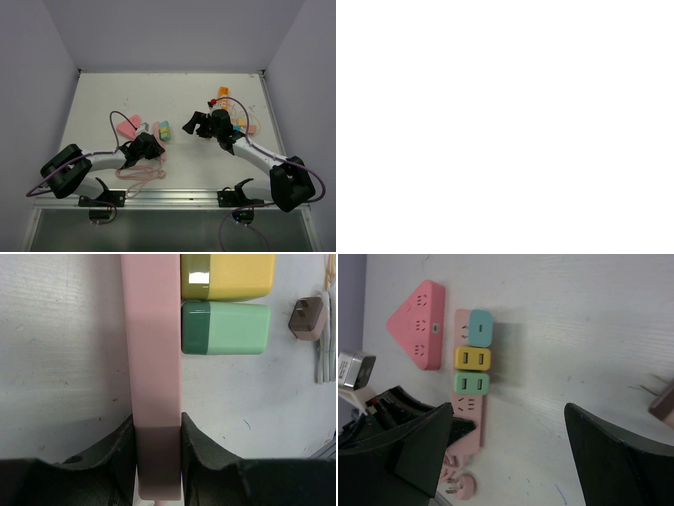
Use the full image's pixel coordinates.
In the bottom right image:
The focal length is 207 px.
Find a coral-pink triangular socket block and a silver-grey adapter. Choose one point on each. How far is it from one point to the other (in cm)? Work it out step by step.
Coral-pink triangular socket block: at (419, 322), depth ≈ 34.7 cm
Silver-grey adapter: at (353, 370), depth ≈ 22.4 cm
Offset in the image plane ≈ 9.1 cm
Depth offset = 34.7 − 22.4 = 12.3 cm
Straight-line distance = √(offset in the image plane² + depth offset²) = √(9.1² + 12.3²) = 15.3 cm
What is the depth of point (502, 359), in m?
0.284
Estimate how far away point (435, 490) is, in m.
0.117
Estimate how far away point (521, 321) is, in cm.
26.3
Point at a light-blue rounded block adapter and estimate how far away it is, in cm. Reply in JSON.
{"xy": [480, 328], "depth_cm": 23.8}
